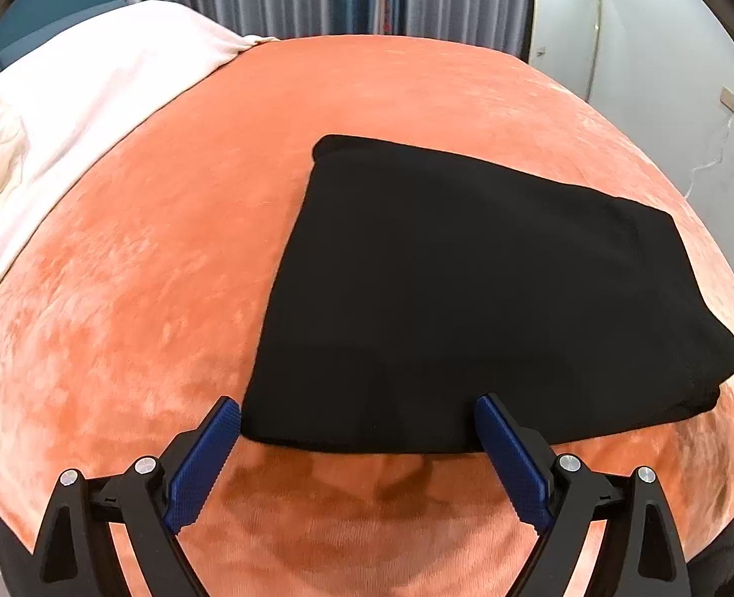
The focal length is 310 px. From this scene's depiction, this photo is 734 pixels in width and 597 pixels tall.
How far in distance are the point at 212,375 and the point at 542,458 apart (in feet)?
0.508

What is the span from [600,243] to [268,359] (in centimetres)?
25.3

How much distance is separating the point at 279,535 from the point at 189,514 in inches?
2.40

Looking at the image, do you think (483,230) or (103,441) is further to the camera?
(483,230)

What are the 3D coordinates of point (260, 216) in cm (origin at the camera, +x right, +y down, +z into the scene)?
(-8.2, -6.5, 22.7)

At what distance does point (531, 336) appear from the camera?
0.150m

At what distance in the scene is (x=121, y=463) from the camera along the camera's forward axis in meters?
0.111

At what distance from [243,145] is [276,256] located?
8.03 inches

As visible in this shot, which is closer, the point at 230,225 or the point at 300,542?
the point at 300,542

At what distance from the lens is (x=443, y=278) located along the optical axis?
17.0cm

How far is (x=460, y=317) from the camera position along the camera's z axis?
156 mm

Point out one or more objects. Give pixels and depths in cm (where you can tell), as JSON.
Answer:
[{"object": "white sheet", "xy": [104, 92]}, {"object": "orange blanket", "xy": [155, 278], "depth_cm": 19.0}]

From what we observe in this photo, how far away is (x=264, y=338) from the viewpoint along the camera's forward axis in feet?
0.493

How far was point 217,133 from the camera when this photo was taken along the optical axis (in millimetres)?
341

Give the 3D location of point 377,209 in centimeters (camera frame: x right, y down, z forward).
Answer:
(0.7, -5.9, 20.1)

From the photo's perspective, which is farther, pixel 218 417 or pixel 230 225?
pixel 230 225

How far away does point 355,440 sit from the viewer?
0.404 ft

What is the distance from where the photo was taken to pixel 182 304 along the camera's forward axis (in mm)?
176
